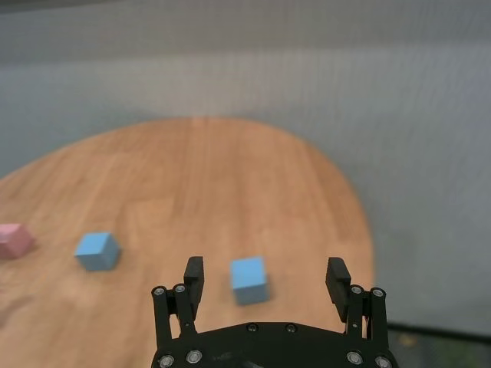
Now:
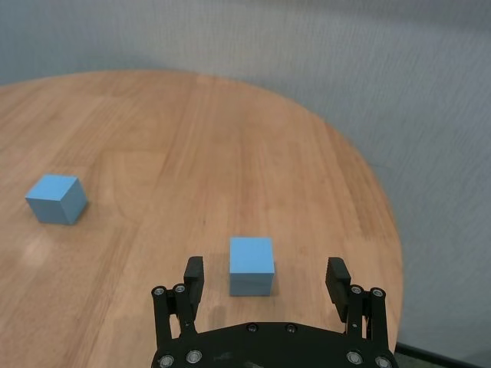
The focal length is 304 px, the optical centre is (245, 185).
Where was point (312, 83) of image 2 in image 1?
[291, 108]
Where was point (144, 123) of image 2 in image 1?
[153, 173]
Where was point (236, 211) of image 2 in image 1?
[236, 237]
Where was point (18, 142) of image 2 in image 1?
[58, 208]
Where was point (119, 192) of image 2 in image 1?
[142, 236]
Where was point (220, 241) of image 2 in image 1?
[226, 263]
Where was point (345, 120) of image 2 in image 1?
[327, 134]
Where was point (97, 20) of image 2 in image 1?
[100, 88]
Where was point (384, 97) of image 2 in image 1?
[356, 109]
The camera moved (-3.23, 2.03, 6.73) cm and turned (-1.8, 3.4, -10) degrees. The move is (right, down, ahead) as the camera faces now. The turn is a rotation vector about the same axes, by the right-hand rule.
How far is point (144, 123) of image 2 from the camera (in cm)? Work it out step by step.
Same point in image 1: (153, 173)
Lens distortion: small
With the camera's turn undone = (153, 173) rotated by (1.8, -3.4, 10) degrees = (137, 145)
Parallax in y = 145 − 123 = 22 px
Pixels from centre = 145 − 185 = -40 px
Depth = (focal length × move down − pixels from centre × move ahead) ÷ parallax = (304 × 2.03 − (-40) × 6.73) ÷ 22 = (617.12 − (-269.2)) ÷ 22 = 886.32 ÷ 22 = 40.3 cm
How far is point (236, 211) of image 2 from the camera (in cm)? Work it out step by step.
Same point in image 1: (236, 237)
Lens distortion: small
With the camera's turn undone = (236, 237) rotated by (1.8, -3.4, 10) degrees = (210, 224)
Parallax in x = 210 − 236 = -26 px
Pixels from centre = 210 − 245 = -35 px
Depth = (focal length × move right − pixels from centre × move ahead) ÷ parallax = (304 × (-3.23) − (-35) × 6.73) ÷ (-26) = (-981.92 − (-235.55)) ÷ (-26) = -746.37 ÷ (-26) = 28.7 cm
